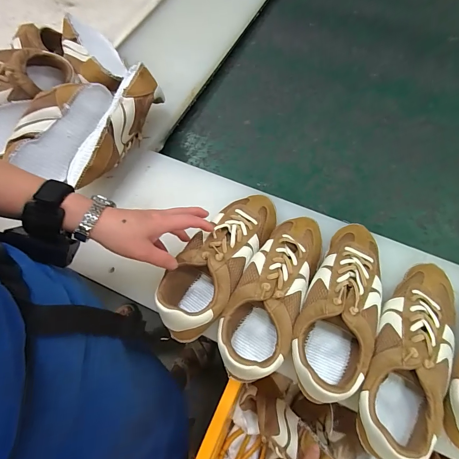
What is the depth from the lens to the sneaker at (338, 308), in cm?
39.2
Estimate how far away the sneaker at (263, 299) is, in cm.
40.7
